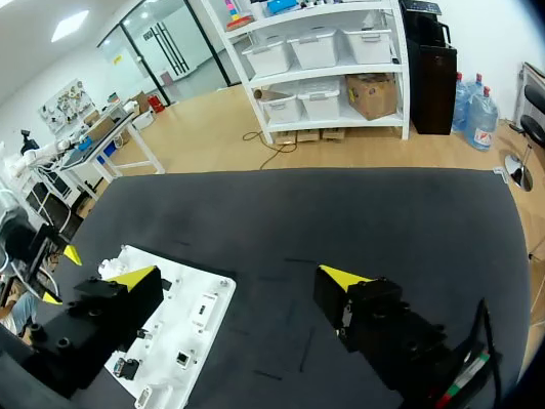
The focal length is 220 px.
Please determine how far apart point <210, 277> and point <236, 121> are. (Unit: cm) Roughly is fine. Close to 213 cm.
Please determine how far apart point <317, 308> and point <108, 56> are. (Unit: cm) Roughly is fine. Close to 479 cm.
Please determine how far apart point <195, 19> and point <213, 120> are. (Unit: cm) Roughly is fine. Close to 169 cm.
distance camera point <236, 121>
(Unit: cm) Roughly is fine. The depth is 216 cm.
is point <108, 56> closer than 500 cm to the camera yes
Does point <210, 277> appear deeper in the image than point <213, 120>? no
